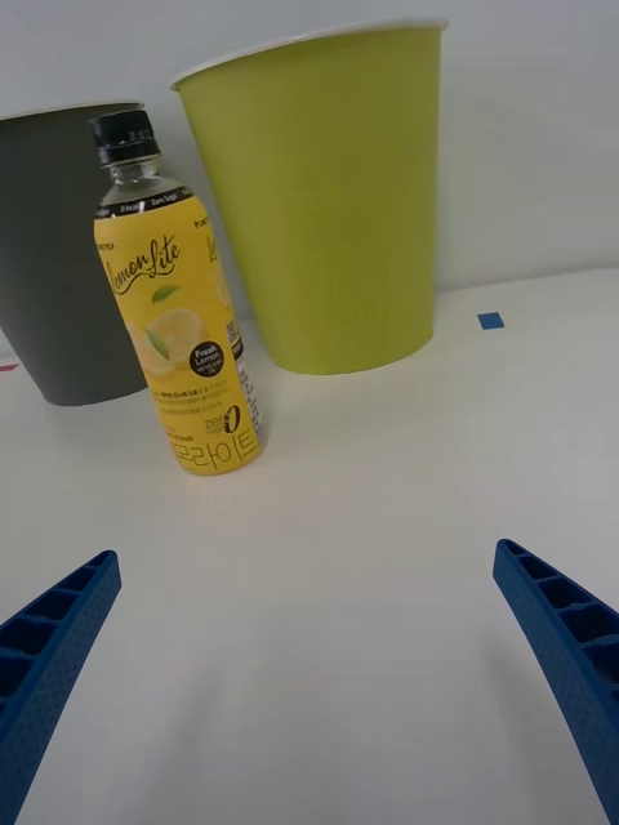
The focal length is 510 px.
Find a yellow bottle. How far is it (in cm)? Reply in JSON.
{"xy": [181, 343], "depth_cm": 28.2}
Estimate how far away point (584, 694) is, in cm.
9.5
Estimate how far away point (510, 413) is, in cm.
33.0
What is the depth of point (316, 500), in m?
0.289
